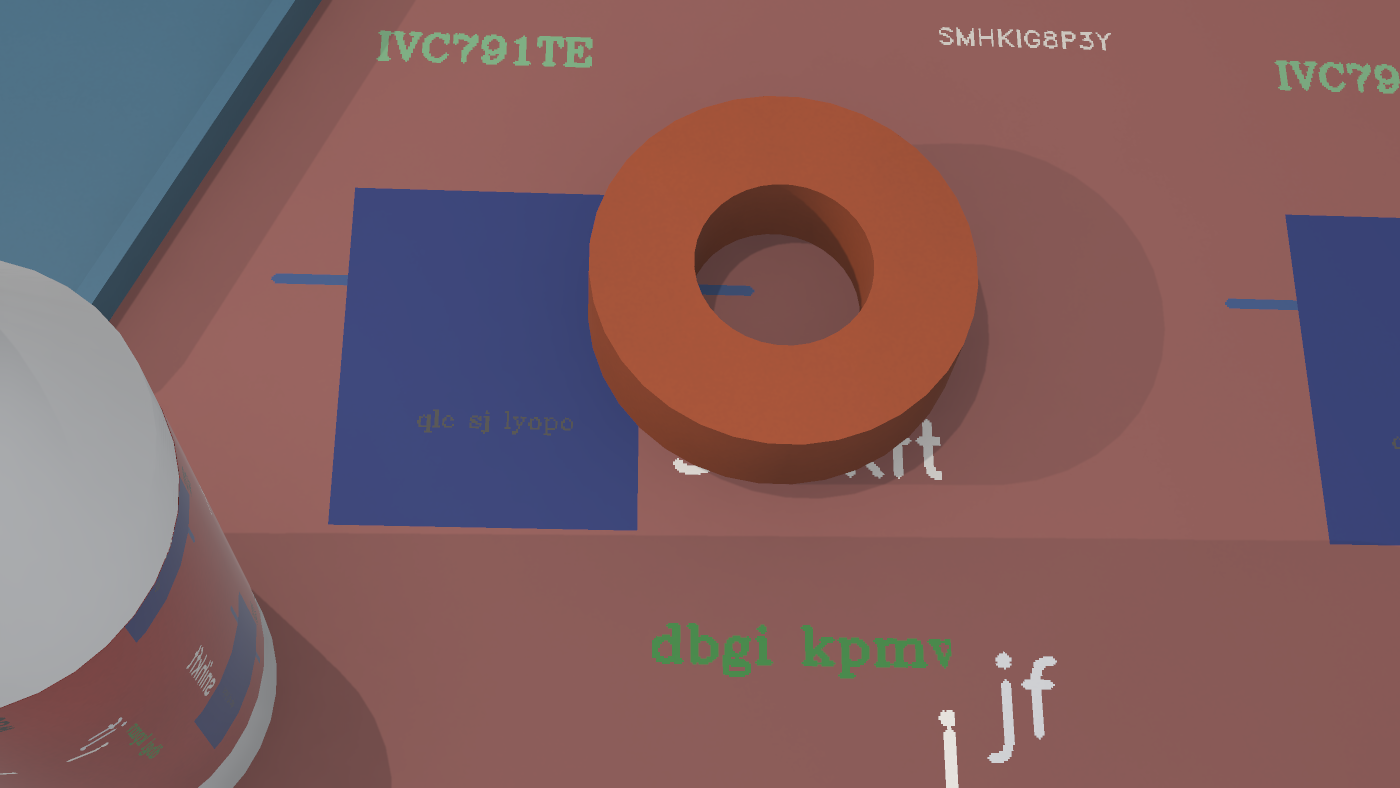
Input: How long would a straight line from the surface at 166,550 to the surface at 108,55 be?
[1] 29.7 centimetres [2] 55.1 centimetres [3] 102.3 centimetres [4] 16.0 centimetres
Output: 4
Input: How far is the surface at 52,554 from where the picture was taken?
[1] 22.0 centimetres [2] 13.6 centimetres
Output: 1
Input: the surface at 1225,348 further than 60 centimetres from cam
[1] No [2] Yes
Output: 1
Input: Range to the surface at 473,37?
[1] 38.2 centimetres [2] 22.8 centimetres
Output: 1
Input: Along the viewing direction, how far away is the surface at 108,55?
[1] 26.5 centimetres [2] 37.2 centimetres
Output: 2
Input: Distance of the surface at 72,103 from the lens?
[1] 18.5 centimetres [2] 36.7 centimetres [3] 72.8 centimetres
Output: 2
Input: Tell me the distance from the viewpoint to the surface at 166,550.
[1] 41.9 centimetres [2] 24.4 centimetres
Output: 2
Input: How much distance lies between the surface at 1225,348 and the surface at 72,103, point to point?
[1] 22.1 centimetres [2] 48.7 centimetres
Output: 1
